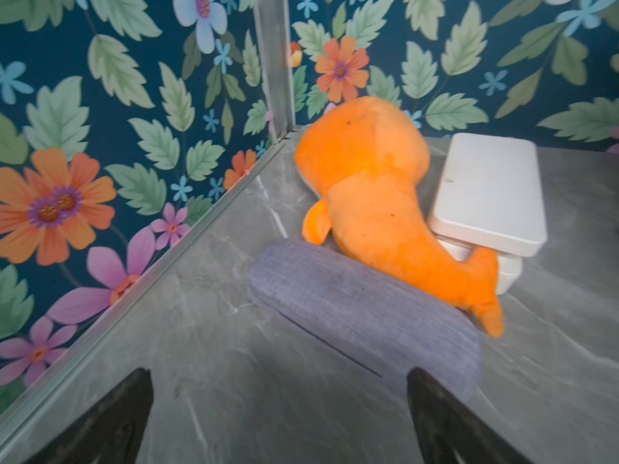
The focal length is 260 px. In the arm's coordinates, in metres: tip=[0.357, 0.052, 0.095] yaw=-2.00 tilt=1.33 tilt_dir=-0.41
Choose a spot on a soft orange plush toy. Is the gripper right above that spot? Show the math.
Soft orange plush toy: at (361, 153)
Spot straight below the gripper: (298, 445)
Error right in the picture: about 0.067 m
Error up in the picture: about 0.169 m
Picture right, in the arm's axes = (cos(yaw), sin(yaw)) = (cos(-2.00), sin(-2.00)) = (-0.416, -0.909)
Picture up, in the arm's axes = (-sin(yaw), cos(yaw)) = (0.909, -0.416)
Move = error right * picture right + error up * picture up = 0.067 * (-0.416, -0.909) + 0.169 * (0.909, -0.416) = (0.126, -0.131) m
Goal = tip + move = (0.357, 0.052) + (0.126, -0.131) = (0.483, -0.079) m
Distance to move = sqrt(0.126^2 + (-0.131)^2) = 0.182 m
Lined up (within 0.02 m)? 0.182 >= 0.02, so no
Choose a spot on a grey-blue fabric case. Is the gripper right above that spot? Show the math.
Grey-blue fabric case: at (387, 324)
Spot straight below the gripper: (298, 445)
Error right in the picture: about 0.057 m
Error up in the picture: about 0.046 m
Picture right, in the arm's axes = (cos(yaw), sin(yaw)) = (cos(-2.00), sin(-2.00)) = (-0.416, -0.909)
Picture up, in the arm's axes = (-sin(yaw), cos(yaw)) = (0.909, -0.416)
Move = error right * picture right + error up * picture up = 0.057 * (-0.416, -0.909) + 0.046 * (0.909, -0.416) = (0.018, -0.071) m
Goal = tip + move = (0.357, 0.052) + (0.018, -0.071) = (0.375, -0.019) m
Distance to move = sqrt(0.018^2 + (-0.071)^2) = 0.073 m
Lined up (within 0.02 m)? 0.073 >= 0.02, so no
